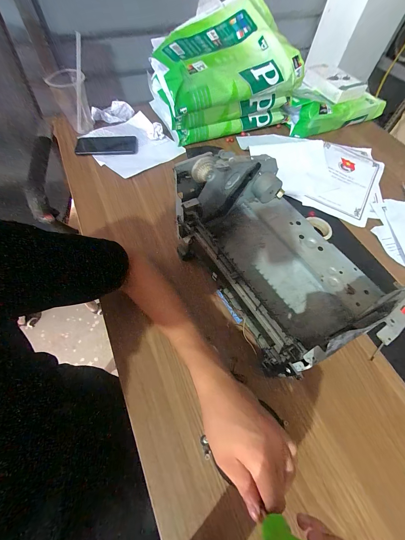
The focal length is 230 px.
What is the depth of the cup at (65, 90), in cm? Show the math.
Opposite edges: (76, 32), (90, 131)
Real span ≈ 26.5 cm
Apparent span = √((90 - 76)² + (131 - 32)²) = 100 px
Distance = focal length × real span / apparent span = 230 × 26.5 / 100 = 61.0 cm
